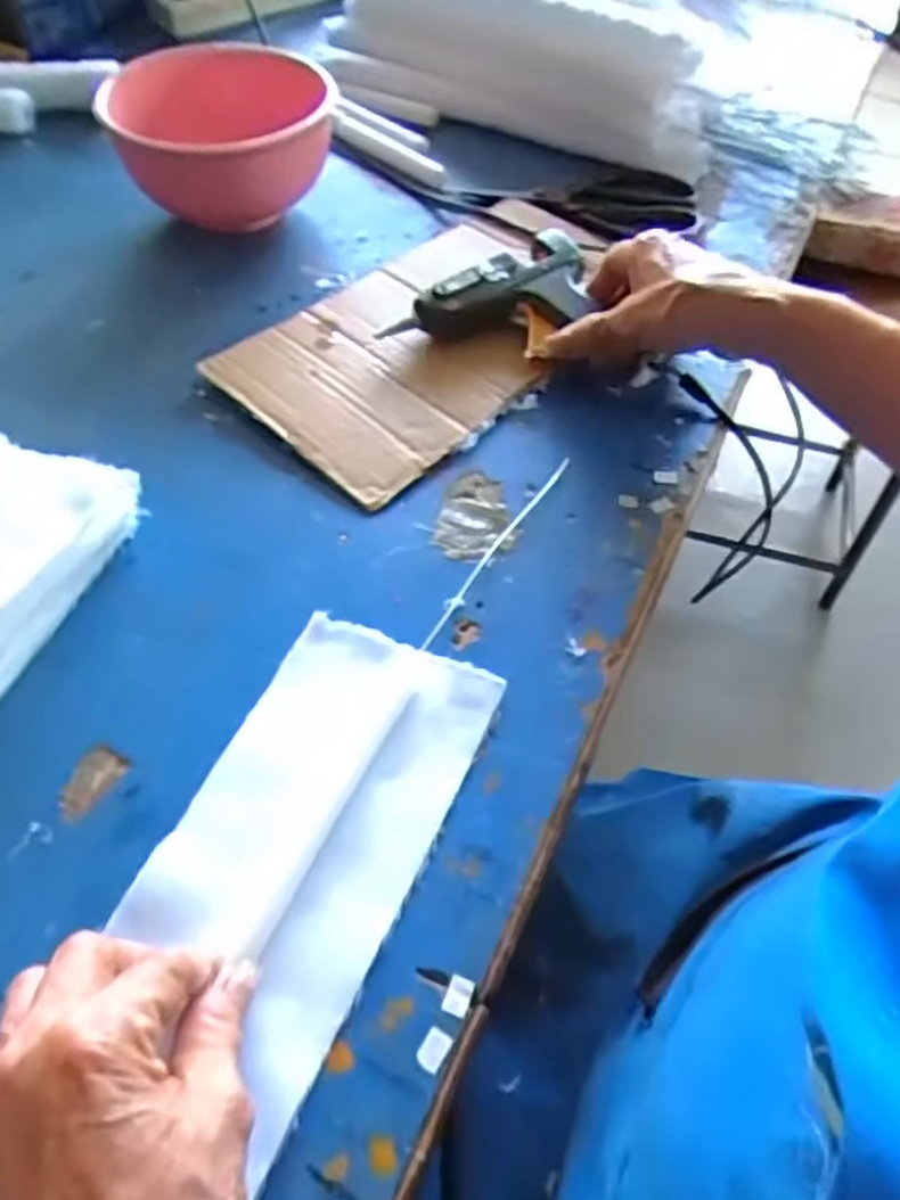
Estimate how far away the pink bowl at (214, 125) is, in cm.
57.3
